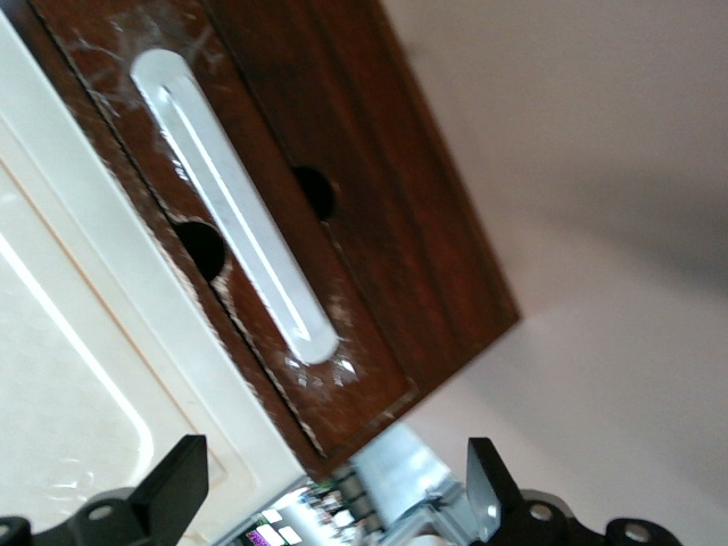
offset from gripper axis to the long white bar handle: left 62mm; up 79mm
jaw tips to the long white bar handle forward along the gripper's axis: 101mm
